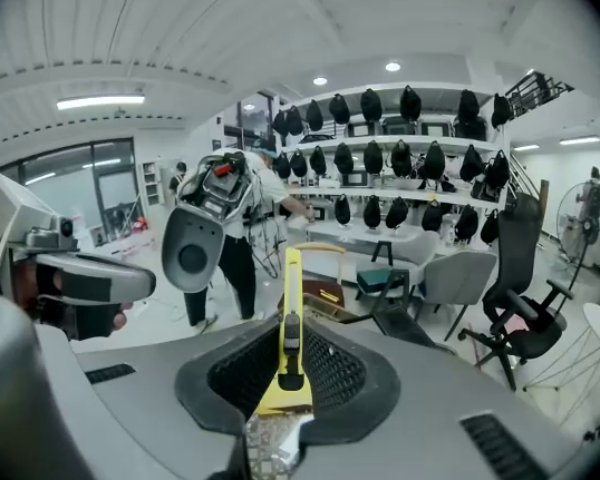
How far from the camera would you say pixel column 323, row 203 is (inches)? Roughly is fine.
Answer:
~68 in.
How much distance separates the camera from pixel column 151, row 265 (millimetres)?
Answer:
~2097 mm.
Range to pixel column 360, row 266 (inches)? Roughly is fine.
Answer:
~51 in.
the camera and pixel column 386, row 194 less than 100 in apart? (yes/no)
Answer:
Yes.
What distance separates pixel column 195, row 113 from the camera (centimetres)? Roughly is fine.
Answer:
~272 cm.
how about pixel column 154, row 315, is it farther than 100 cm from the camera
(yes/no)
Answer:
Yes.
